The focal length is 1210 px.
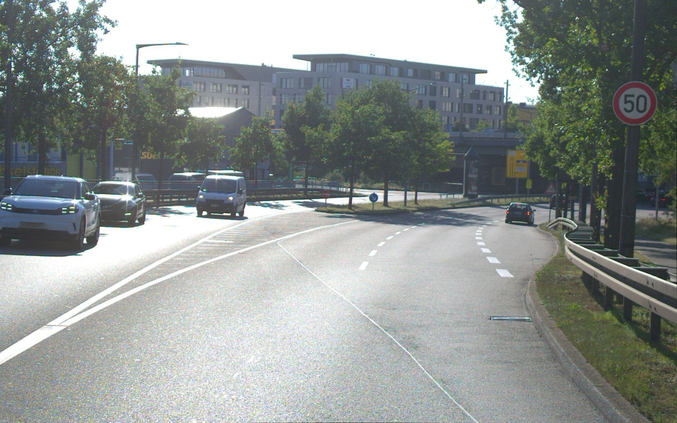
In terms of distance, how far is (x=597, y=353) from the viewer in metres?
10.9

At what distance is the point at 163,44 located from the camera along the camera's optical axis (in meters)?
63.8

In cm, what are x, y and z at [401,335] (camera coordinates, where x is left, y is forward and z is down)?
(-72, 1339, 141)

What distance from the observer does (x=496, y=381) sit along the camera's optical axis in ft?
33.9

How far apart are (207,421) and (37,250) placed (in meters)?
17.9

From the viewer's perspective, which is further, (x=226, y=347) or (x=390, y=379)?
(x=226, y=347)

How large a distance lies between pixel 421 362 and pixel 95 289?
718cm

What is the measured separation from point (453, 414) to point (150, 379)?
250cm

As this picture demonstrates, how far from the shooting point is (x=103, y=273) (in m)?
20.2

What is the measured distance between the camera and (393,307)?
1662 centimetres

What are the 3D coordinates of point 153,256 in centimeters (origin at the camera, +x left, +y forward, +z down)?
(377, 2499, 102)

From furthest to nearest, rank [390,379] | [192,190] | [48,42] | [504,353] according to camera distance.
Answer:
[192,190] > [48,42] > [504,353] > [390,379]

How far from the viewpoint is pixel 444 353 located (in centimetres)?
1190

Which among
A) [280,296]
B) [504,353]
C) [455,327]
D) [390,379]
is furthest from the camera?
[280,296]

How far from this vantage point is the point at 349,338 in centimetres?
1278

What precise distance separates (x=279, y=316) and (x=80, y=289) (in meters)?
3.91

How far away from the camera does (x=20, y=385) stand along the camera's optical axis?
9113 mm

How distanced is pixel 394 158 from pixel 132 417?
237ft

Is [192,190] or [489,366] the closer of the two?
[489,366]

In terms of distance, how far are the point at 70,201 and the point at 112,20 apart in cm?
2092

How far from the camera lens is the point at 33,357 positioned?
10492mm

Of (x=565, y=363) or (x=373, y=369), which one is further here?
(x=565, y=363)

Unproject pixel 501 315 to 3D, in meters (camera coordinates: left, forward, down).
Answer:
(-2.20, 16.14, 1.44)
